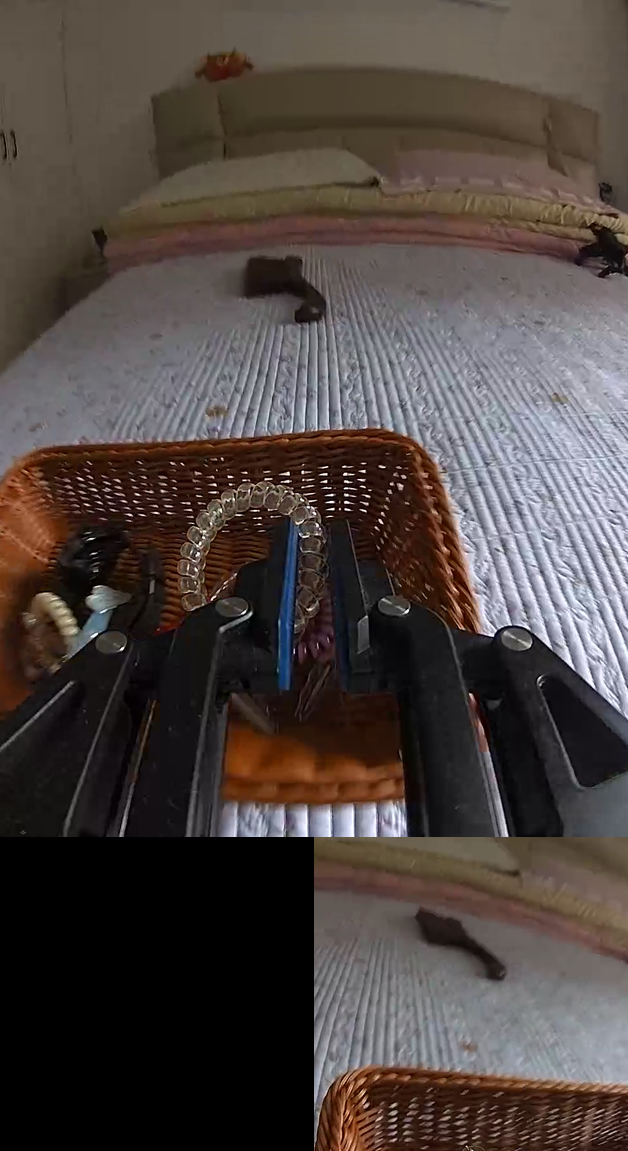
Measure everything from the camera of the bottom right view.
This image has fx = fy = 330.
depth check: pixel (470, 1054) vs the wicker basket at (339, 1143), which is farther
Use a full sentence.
Between pixel (470, 1054) and the wicker basket at (339, 1143), the one lying at greater depth is pixel (470, 1054).
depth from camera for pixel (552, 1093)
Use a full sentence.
The z-distance from the camera to pixel (552, 1093) is 22 cm.
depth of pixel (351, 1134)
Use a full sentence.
The range from the camera to pixel (351, 1134) is 16 cm.
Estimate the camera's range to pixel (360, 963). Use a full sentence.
The z-distance from the camera to pixel (360, 963) is 47 cm.
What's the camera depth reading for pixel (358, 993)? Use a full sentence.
The distance between the lens and pixel (358, 993) is 39 cm.
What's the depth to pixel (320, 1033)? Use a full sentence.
The camera is separated from pixel (320, 1033) by 31 cm.
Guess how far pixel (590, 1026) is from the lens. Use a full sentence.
In this image, the depth of pixel (590, 1026) is roughly 50 cm.
